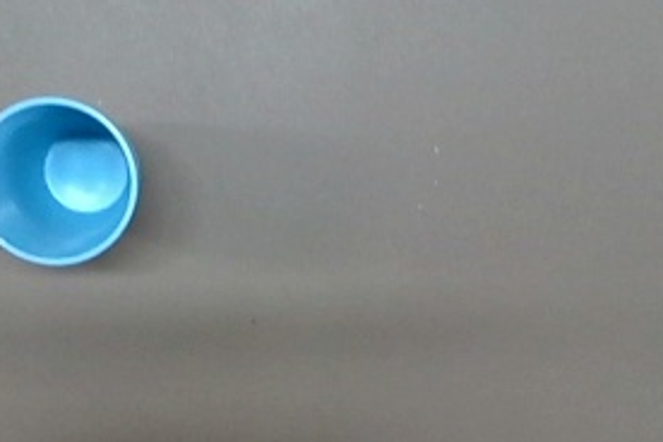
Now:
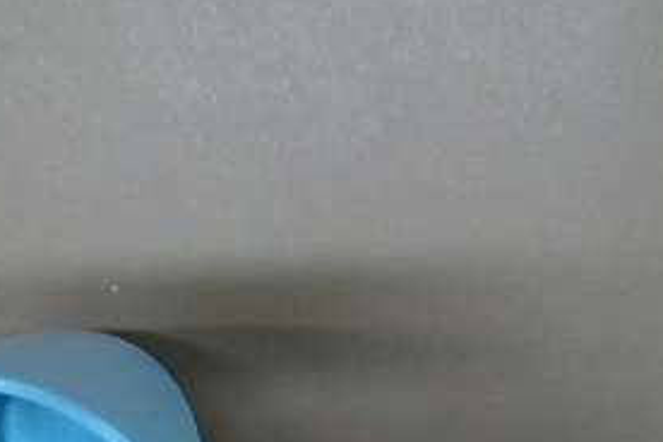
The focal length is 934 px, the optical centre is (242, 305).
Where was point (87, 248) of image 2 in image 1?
[85, 83]
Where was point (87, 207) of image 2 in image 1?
[86, 63]
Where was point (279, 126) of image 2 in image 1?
[179, 26]
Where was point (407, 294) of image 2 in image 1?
[240, 110]
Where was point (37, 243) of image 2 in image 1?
[61, 80]
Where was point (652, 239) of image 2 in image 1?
[356, 86]
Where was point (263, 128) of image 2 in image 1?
[171, 27]
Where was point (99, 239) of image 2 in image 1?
[91, 79]
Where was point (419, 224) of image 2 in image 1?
[245, 76]
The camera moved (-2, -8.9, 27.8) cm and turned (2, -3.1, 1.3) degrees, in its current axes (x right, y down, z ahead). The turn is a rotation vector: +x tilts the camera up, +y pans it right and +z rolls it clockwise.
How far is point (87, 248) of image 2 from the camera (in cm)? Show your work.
Match in image 1: (85, 83)
Lens distortion: small
Corrected for the turn = (85, 83) rotated by (-2, 3.1, -1.3) degrees = (133, 122)
Shift in y = 122 - 248 = -126 px
Pixels from centre = 122 - 305 = -183 px
Depth = (focal length * move down - pixels from centre * move ahead) / shift = (934 * (-8.9) - (-183) * 27.8) / (-126) = (-8312.6 - (-5087.4)) / (-126) = -3225.2 / (-126) = 25.6 cm
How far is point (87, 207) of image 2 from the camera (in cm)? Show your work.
Match in image 1: (86, 63)
Lens distortion: small
Corrected for the turn = (86, 63) rotated by (-2, 3.1, -1.3) degrees = (134, 102)
Shift in y = 102 - 207 = -105 px
Pixels from centre = 102 - 305 = -203 px
Depth = (focal length * move down - pixels from centre * move ahead) / shift = (934 * (-8.9) - (-203) * 27.8) / (-105) = (-8312.6 - (-5643.4)) / (-105) = -2669.2 / (-105) = 25.4 cm
